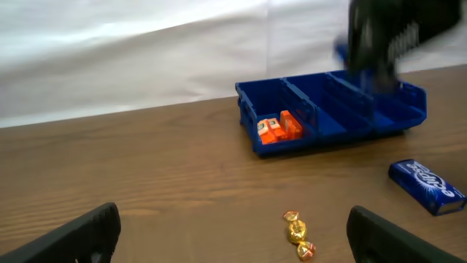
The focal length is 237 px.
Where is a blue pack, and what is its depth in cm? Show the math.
Position in the image: (427, 186)
Opposite edges: (417, 200), (435, 174)
Apparent size = sqrt((435 - 417)**2 + (200 - 174)**2) = 32 px
True size ~ 4.0 cm
Distance from the camera = focal length * true size / apparent size = 237 * 4.0 / 32 = 29.6 cm
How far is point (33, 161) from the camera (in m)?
0.438
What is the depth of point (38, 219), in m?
0.320
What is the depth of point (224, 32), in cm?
53.6
